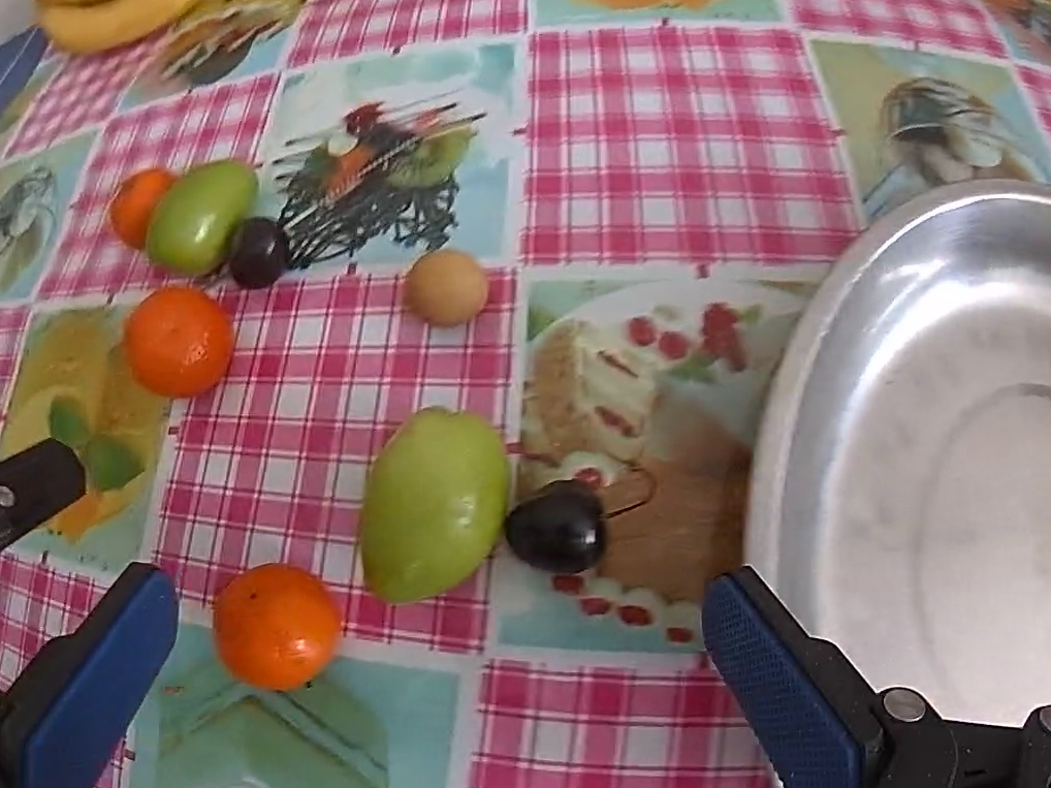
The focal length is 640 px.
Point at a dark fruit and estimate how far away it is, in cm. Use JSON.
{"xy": [558, 532], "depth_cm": 15.4}
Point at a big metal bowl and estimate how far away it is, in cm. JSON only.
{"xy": [948, 495], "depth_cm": 14.4}
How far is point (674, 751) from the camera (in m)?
0.143
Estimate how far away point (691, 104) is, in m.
0.219
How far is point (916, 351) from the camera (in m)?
0.159
